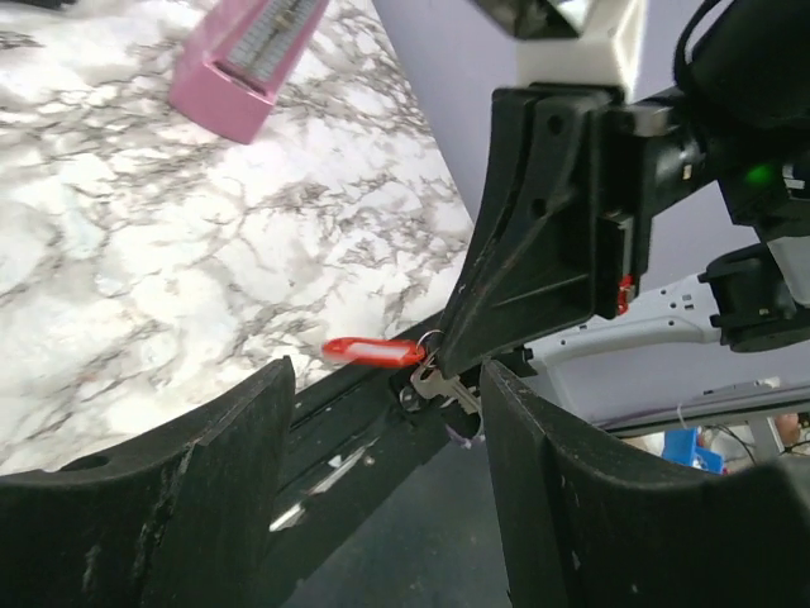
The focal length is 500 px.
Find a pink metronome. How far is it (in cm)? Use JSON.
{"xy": [246, 47], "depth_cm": 46.5}
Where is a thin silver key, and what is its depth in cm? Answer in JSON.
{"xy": [428, 383], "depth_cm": 23.4}
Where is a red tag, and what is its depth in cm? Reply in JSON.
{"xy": [363, 351], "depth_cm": 21.9}
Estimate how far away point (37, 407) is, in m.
0.352
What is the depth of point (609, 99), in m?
0.194
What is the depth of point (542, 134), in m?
0.196
